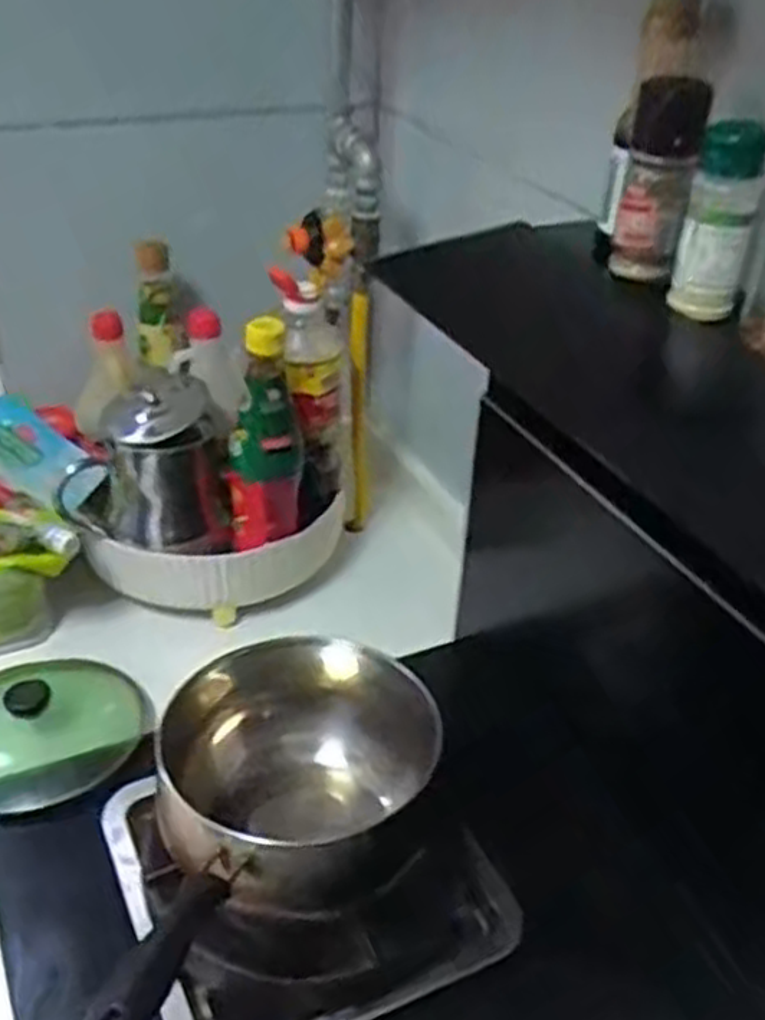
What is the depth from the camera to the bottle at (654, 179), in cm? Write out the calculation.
Edge pixels: (680, 76), (636, 282)
Actual size parallel to the image plane ≈ 13.3 cm
Size in pixels = √((680 - 636)² + (282 - 76)²) = 211 px
Focal length ≈ 960 px
Depth = focal length × actual size / size in pixels = 960 × 13.3 / 211 = 60.5 cm
